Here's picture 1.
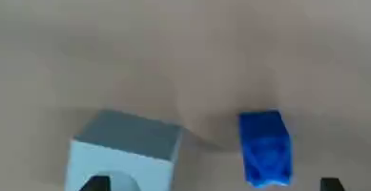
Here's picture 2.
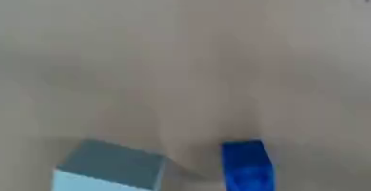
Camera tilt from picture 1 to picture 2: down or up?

Up

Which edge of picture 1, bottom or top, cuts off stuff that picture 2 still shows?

Top

